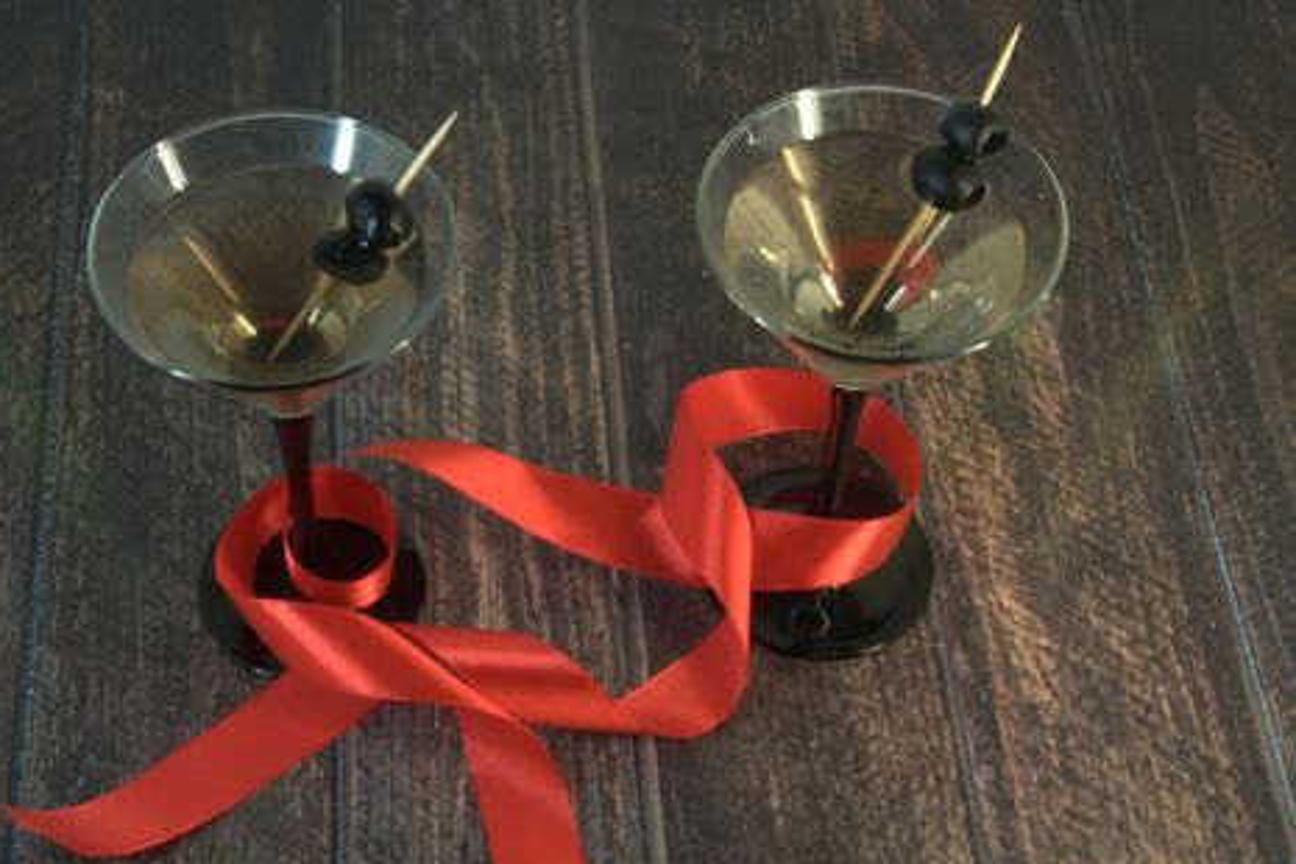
Query: Please compute the straight-line distance between the cocktail pick at <929, 204> and the martini glass at <815, 282>.
Result: Measured point to point, the cocktail pick at <929, 204> and the martini glass at <815, 282> are 4.9 cm apart.
Query: Estimate how far from the lens the martini glass at <815, 282> is.
Result: The distance from the camera to the martini glass at <815, 282> is 76.6 cm.
Query: What's the distance from my viewpoint to the cocktail pick at <929, 204>?
Result: The photo places the cocktail pick at <929, 204> at a depth of 73.0 cm.
Query: distance camera the glass rim at <282, 115>
Result: From the look of it, the glass rim at <282, 115> is 76.1 cm from the camera.
